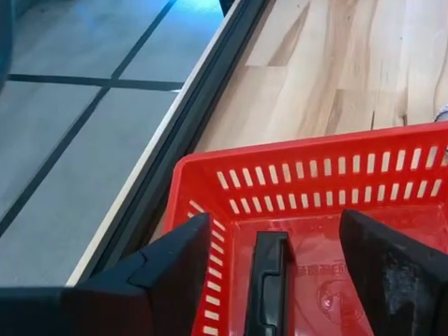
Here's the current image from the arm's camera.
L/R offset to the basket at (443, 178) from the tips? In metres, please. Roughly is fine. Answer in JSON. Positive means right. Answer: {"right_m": 0.09}
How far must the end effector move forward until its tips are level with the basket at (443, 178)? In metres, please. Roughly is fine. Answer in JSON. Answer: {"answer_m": 0.05}
